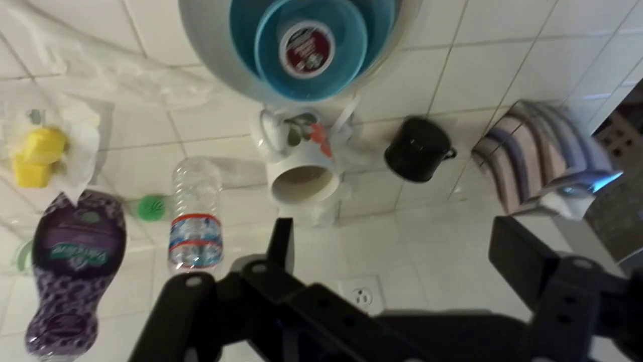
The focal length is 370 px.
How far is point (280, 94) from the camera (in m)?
0.33
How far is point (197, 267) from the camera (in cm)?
40.3
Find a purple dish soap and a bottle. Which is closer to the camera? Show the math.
Purple dish soap: at (79, 238), depth ≈ 45.7 cm
Bottle: at (195, 252), depth ≈ 40.5 cm
Depths: 40.5 < 45.7
Closer: bottle
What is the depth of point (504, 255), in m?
0.15
